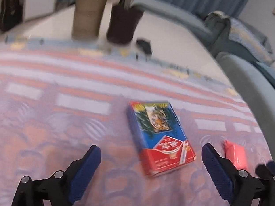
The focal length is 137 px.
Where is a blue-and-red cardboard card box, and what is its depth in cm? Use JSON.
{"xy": [160, 136], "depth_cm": 14.8}
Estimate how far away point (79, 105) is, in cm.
15.2
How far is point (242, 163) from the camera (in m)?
0.163
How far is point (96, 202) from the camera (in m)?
0.095
